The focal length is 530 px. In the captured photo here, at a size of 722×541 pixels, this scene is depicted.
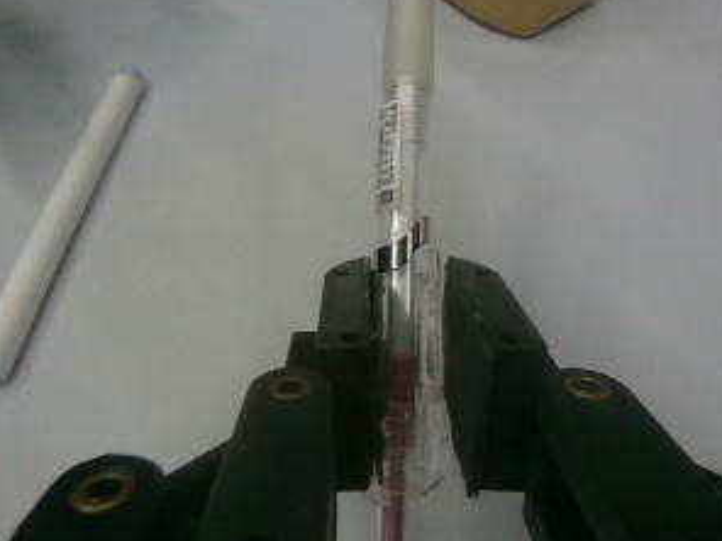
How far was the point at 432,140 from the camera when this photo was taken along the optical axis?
214 mm

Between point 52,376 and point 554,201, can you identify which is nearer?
point 52,376

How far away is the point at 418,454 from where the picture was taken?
3.46 inches

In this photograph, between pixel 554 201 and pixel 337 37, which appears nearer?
pixel 554 201

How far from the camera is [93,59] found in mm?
259

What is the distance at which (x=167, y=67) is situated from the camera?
25.1 cm

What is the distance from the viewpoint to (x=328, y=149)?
8.47 inches

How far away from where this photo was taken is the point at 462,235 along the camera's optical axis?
0.189 m

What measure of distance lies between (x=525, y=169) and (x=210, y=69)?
15.1cm

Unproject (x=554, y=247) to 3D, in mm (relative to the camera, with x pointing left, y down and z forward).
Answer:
(-67, -8, 183)

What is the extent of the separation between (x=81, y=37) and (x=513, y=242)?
0.240 m

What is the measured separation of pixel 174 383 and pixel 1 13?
0.254 metres

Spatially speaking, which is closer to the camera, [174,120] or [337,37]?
[174,120]

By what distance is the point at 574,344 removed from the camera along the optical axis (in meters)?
0.164

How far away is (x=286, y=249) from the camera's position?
0.625ft

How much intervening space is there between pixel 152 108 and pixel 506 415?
0.220 m

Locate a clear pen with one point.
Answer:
(401, 142)

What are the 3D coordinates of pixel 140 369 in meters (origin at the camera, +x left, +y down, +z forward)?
(0.072, 0.032, 0.170)
